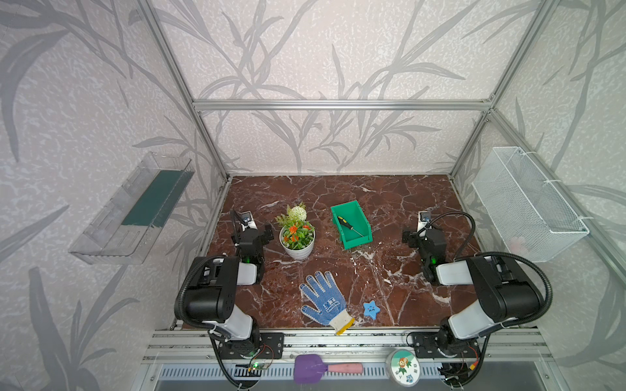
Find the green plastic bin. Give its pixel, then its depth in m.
(350, 222), 1.053 m
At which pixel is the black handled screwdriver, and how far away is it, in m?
(343, 221), 1.030 m
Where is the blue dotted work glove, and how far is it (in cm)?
(332, 311), 81.8 cm
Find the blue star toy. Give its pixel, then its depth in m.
(371, 309), 0.811 m
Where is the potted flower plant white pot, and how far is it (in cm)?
(296, 236), 82.4 cm
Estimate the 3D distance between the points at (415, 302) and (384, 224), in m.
0.329
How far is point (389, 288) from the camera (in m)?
0.874
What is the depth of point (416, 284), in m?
0.879
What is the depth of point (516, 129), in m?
0.870
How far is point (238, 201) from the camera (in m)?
1.130
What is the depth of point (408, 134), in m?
1.104
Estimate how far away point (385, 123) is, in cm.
106.1
